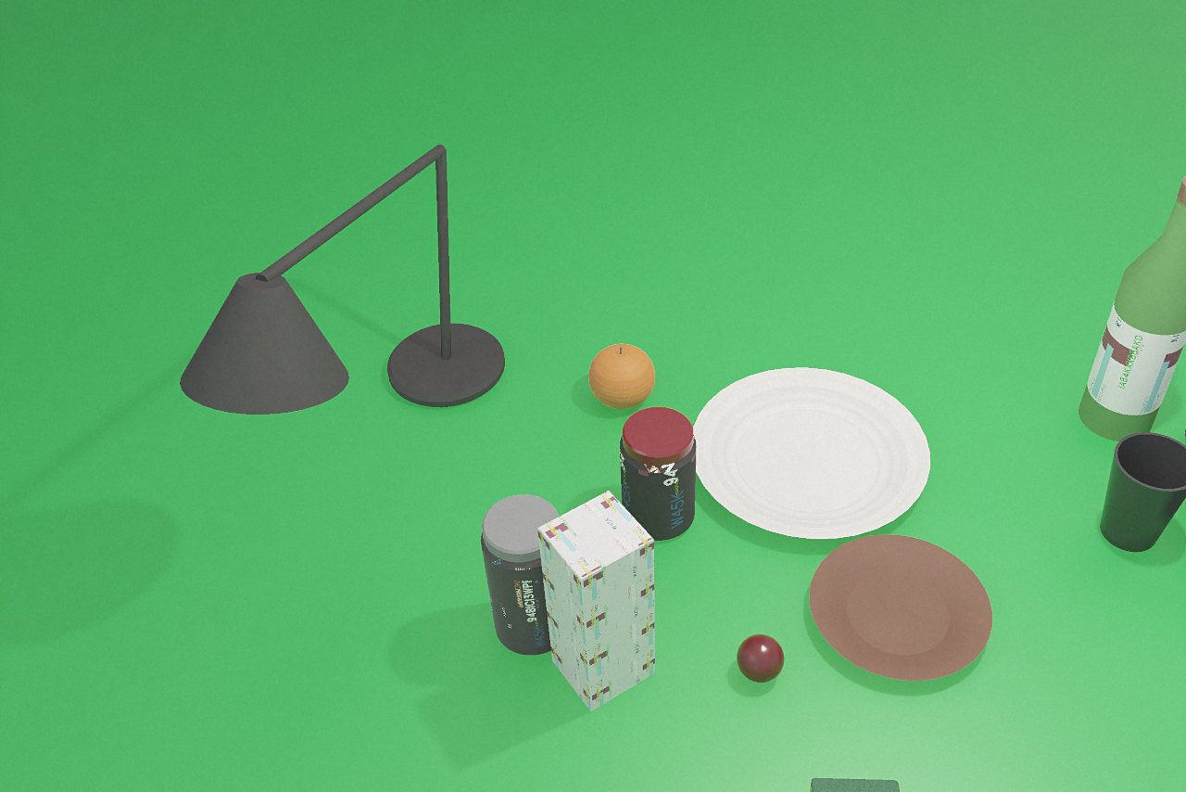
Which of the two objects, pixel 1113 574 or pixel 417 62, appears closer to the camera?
pixel 1113 574

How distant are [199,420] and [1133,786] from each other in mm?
1014

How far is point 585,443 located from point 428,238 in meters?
0.44

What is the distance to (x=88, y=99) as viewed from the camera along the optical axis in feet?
6.26

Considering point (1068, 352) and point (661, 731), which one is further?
point (1068, 352)

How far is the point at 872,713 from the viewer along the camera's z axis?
1053mm

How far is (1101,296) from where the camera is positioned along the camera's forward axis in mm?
1452

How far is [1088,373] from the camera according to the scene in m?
1.35

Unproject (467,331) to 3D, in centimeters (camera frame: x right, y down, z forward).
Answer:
(-15.0, -7.7, 142.6)

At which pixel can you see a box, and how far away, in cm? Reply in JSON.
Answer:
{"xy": [599, 598], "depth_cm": 96.5}

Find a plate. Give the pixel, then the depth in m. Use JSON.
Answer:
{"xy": [901, 607], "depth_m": 1.128}

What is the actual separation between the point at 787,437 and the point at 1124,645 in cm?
38.8

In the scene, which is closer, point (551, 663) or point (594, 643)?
point (594, 643)

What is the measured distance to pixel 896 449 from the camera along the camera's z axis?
1266 millimetres

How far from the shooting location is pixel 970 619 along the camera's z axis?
43.54 inches

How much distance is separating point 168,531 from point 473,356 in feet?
1.27

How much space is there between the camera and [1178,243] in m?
1.13

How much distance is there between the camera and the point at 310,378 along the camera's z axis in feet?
3.29

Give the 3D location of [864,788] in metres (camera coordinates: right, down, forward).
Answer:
(0.221, 0.318, 0.968)
